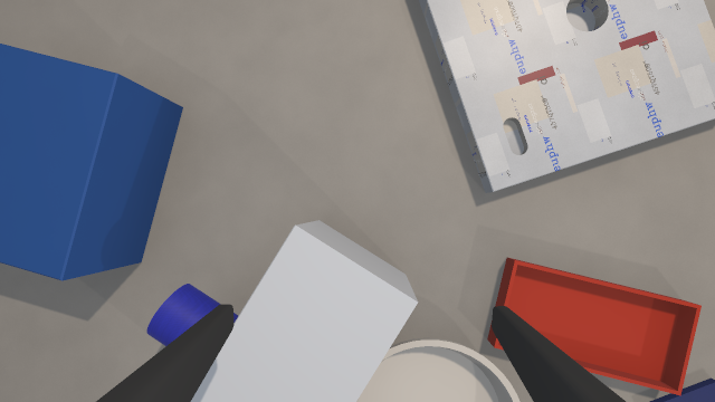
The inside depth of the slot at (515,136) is 0.6 centimeters.
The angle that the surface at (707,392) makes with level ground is 1 deg.
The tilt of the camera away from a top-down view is 3 deg.
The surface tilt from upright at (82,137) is 90 deg.
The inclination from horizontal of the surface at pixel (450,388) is 0 deg.
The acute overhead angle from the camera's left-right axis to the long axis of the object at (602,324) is 14 deg.
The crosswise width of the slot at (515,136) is 1.0 centimeters.
